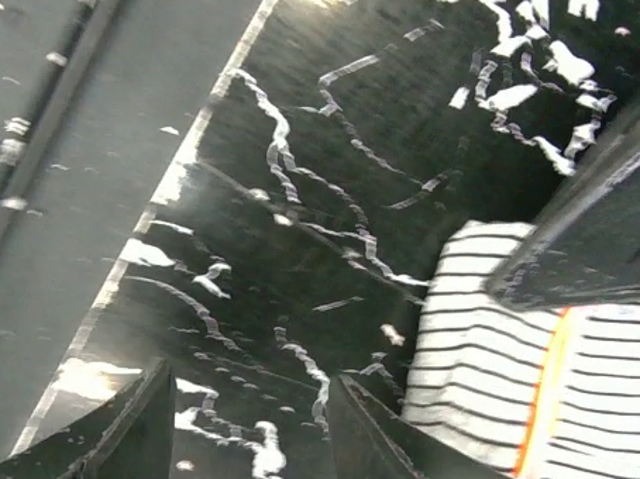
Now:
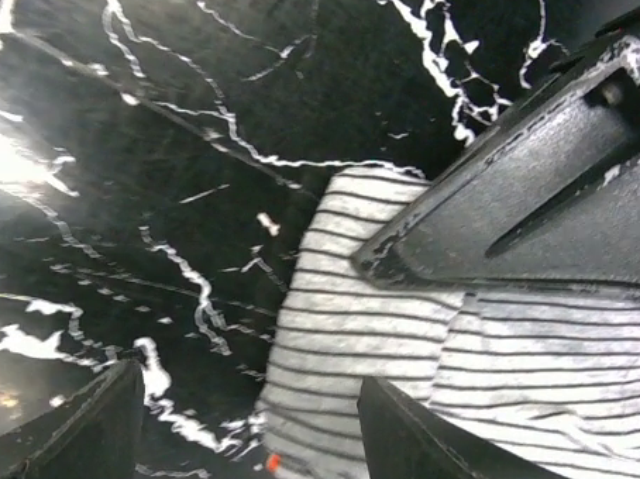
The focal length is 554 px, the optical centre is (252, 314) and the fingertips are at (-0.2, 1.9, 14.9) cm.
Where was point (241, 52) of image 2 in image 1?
[387, 184]
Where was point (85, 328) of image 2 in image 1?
[217, 408]
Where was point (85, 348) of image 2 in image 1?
[213, 424]
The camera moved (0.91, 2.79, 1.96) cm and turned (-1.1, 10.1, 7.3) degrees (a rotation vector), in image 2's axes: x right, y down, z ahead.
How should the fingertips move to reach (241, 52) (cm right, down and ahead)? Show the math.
Same point in image 1: (387, 184)
Lens distortion: small
Without the rotation = (387, 184) rotated by (1.1, -10.1, -7.3) degrees = (270, 166)
Shift in y = 166 - 52 = 114 px
Pixels from centre = 166 - 314 = -148 px
Depth = (focal length * move down - pixels from centre * move ahead) / shift = (554 * 2.79 - (-148) * 1.96) / 114 = (1545.66 - (-290.08)) / 114 = 1835.74 / 114 = 16.1 cm
Right of the camera = (x - centre x) * depth / focal length = (241 - 252) * 16.1 / 554 = -0.3 cm
Down from the camera = (y - centre y) * depth / focal length = (52 - 314) * 16.1 / 554 = -7.6 cm
From the fingertips = (right, down, depth) - fingertips = (-0.3, -7.6, 16.1) - (-0.2, 1.9, 14.9) = (-0.1, -9.5, 1.2) cm
Between the fingers? no
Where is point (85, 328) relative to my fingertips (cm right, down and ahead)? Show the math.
Same point in image 1: (217, 408)
Lens distortion: small
Without the rotation = (217, 408) rotated by (1.1, -10.1, -7.3) degrees = (129, 409)
Shift in y = 409 - 328 = 81 px
Pixels from centre = 409 - 314 = 95 px
Depth = (focal length * move down - pixels from centre * move ahead) / shift = (554 * 2.79 - 95 * 1.96) / 81 = (1545.66 - 186.2) / 81 = 1359.46 / 81 = 16.8 cm
Right of the camera = (x - centre x) * depth / focal length = (85 - 252) * 16.8 / 554 = -5.1 cm
Down from the camera = (y - centre y) * depth / focal length = (328 - 314) * 16.8 / 554 = 0.4 cm
From the fingertips = (right, down, depth) - fingertips = (-5.1, 0.4, 16.8) - (-0.2, 1.9, 14.9) = (-4.9, -1.5, 1.9) cm
Between the fingers? no
